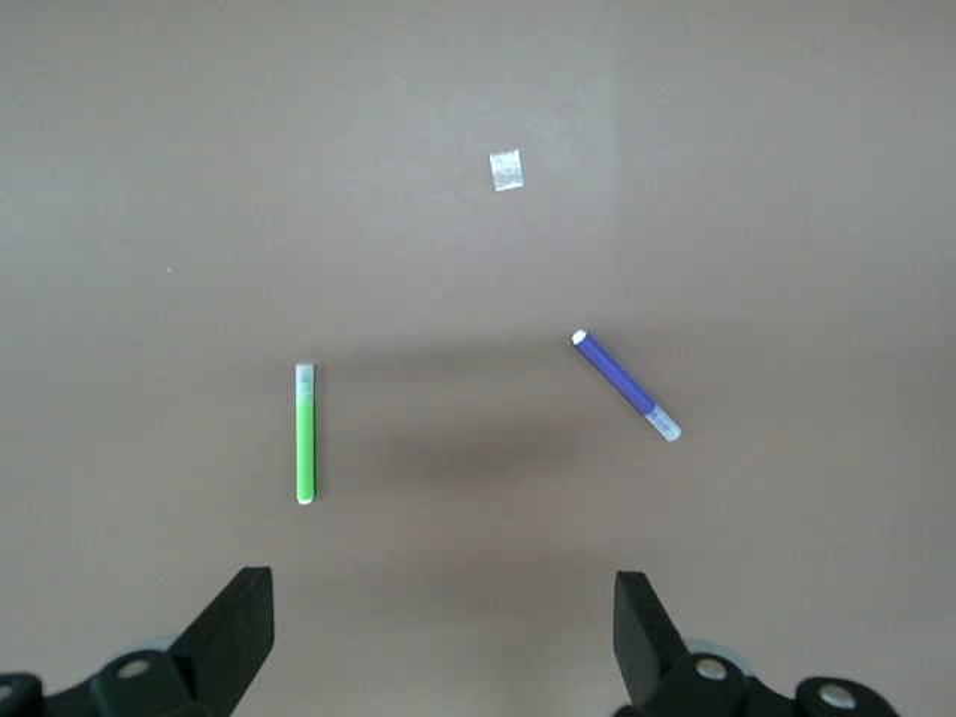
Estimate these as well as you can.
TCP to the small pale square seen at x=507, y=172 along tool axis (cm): 33.4
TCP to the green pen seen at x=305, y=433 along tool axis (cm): 36.1
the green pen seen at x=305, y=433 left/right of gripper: left
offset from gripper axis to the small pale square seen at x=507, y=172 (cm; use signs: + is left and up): (-3.0, 19.4)
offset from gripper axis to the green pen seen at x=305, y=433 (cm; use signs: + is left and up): (15.2, -3.2)
